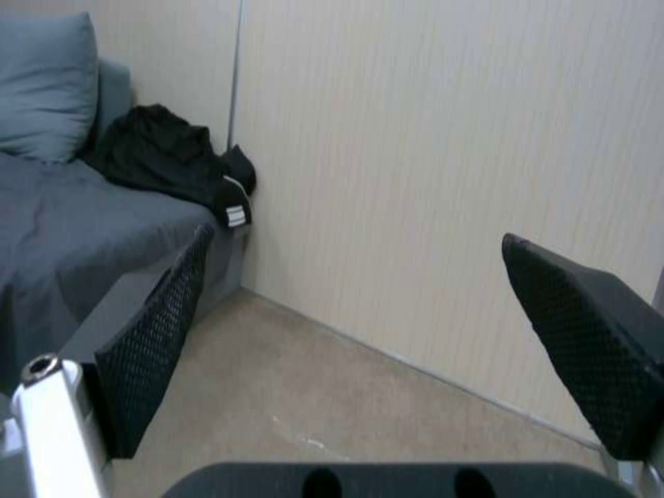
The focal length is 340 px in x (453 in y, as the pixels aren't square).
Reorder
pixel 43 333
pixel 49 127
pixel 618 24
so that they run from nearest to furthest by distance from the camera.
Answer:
pixel 43 333
pixel 618 24
pixel 49 127

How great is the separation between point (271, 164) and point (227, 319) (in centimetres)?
43.4

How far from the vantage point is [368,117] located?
1.08 meters

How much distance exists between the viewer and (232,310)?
1.19 m

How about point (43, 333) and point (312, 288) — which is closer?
point (43, 333)

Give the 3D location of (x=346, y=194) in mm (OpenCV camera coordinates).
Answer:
(45, -146, 1135)

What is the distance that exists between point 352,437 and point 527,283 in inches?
31.07

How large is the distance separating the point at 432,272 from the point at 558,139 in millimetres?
437

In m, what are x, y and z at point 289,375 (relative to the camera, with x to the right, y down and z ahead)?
(-0.125, 0.264, 0.966)

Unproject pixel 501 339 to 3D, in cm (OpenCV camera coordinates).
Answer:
(50.3, 19.5, 101.4)

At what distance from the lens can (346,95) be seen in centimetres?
109.3

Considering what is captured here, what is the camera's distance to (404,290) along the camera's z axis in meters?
1.11

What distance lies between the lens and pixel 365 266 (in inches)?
45.10

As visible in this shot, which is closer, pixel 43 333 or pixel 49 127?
pixel 43 333

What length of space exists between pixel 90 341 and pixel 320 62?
113.5cm

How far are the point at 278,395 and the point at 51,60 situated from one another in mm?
1090

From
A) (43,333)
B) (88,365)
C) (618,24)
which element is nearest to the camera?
(88,365)

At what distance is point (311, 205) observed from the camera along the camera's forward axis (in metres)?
1.19

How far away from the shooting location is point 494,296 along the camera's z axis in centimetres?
100.8

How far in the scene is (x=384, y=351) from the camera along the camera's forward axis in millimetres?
1156

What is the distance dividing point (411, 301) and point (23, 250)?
0.96 m

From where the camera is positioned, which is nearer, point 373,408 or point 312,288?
point 373,408

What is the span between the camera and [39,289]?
1.853 feet
